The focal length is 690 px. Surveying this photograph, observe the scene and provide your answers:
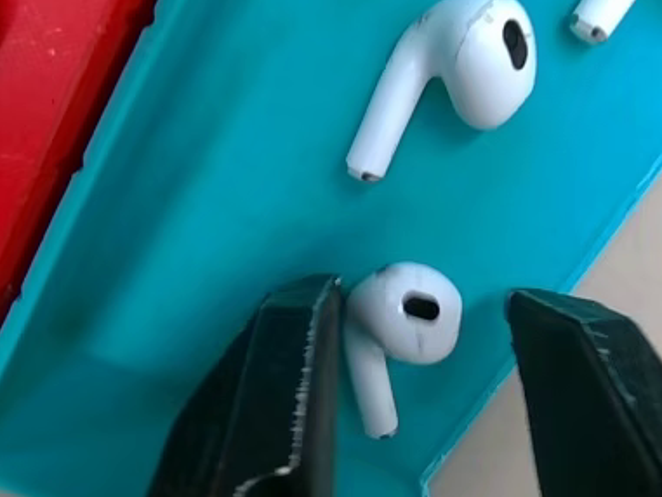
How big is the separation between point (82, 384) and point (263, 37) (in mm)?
58

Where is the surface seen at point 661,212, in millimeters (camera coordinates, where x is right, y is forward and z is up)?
(53, 106, 6)

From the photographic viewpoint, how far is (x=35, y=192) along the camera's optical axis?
7.6cm

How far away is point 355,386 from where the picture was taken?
10.9cm

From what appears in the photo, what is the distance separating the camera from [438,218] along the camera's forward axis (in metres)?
0.103

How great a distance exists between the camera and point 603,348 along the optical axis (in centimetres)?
7.9

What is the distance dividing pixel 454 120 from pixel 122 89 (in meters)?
0.046

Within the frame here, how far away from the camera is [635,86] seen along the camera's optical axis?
3.88 inches

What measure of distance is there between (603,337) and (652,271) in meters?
0.034

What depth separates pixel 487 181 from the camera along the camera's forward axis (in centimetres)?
10.2

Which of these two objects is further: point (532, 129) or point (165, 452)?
point (532, 129)

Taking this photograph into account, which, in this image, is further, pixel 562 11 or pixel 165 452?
pixel 562 11

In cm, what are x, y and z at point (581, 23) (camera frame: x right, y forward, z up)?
(3.4, 9.2, 3.1)

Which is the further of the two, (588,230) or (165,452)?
(588,230)

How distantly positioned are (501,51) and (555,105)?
0.016 metres

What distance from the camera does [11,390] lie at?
93mm

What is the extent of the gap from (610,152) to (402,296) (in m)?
0.039

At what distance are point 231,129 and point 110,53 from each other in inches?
0.97

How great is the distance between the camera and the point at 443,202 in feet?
0.336

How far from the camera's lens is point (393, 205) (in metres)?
0.102

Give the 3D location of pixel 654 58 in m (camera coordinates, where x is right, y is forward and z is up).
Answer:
(0.047, 0.097, 0.028)
